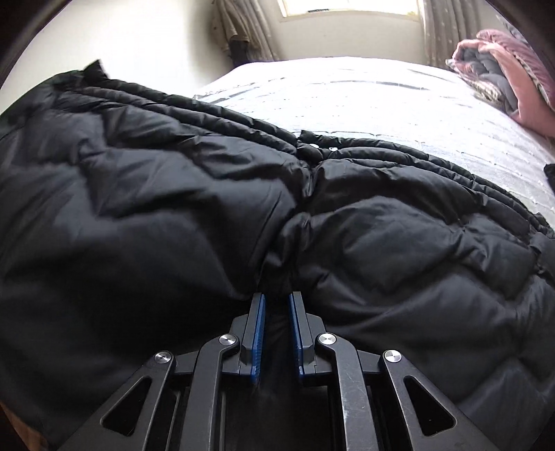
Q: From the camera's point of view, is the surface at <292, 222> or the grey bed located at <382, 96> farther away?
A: The grey bed located at <382, 96>.
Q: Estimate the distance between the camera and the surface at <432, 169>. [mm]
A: 142 mm.
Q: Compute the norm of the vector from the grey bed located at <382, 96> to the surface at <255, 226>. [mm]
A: 486 mm.
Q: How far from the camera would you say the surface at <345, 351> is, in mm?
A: 68 mm.
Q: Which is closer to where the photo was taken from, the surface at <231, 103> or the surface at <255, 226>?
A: The surface at <255, 226>.
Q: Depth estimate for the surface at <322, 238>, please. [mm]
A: 125 mm.
